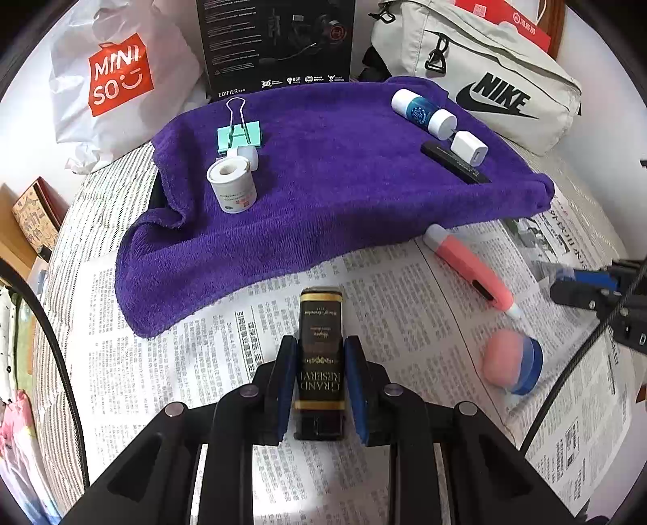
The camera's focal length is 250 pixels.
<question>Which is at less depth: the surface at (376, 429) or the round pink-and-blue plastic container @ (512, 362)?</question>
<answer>surface at (376, 429)</answer>
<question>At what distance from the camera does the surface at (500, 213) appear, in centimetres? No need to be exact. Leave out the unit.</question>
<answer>16</answer>
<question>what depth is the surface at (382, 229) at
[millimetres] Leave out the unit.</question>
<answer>139</answer>
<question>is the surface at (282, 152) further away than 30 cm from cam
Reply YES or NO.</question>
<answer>NO</answer>
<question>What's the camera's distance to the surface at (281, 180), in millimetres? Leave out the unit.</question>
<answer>179</answer>
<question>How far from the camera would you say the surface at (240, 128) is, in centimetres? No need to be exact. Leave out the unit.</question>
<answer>19</answer>
